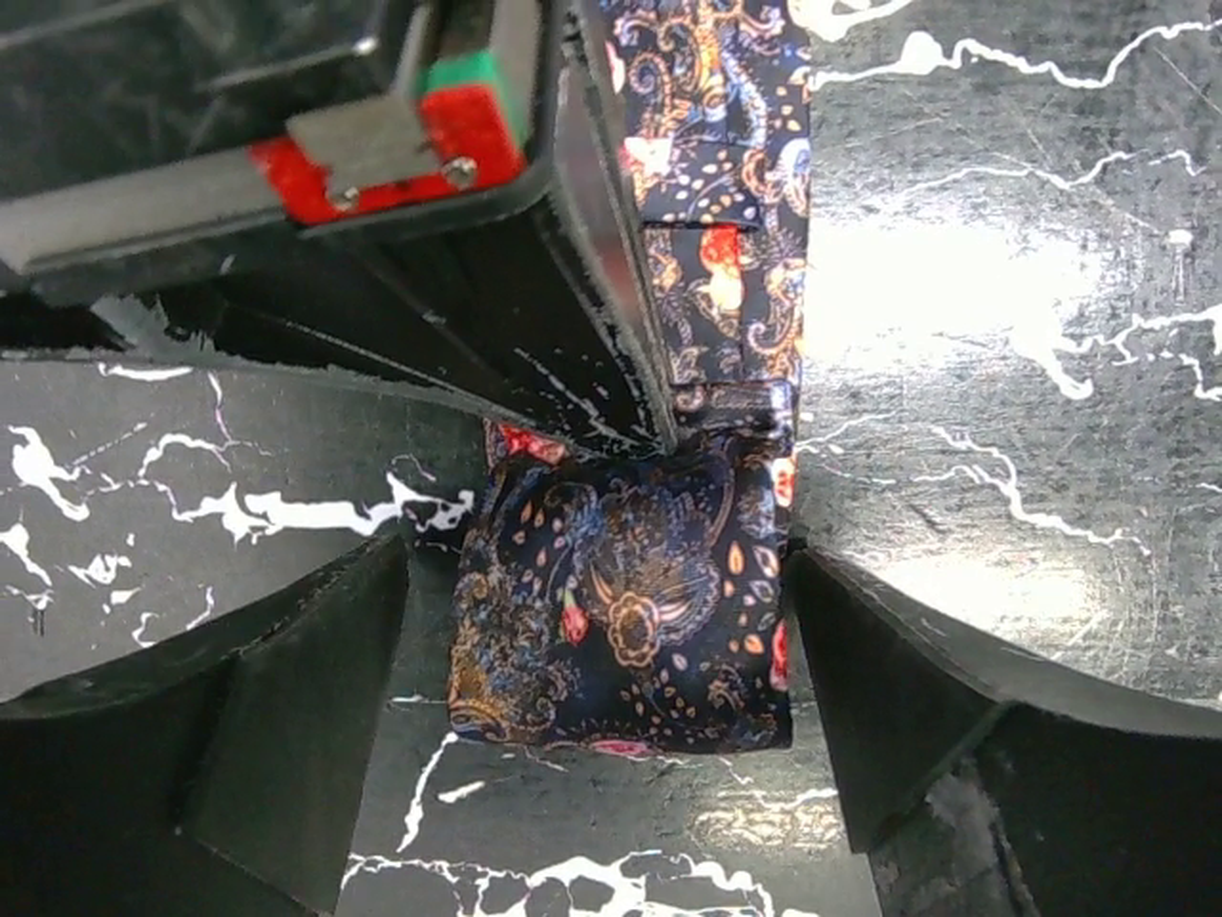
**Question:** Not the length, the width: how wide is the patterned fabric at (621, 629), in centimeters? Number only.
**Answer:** 5

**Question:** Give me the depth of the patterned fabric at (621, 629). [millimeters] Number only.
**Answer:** 112

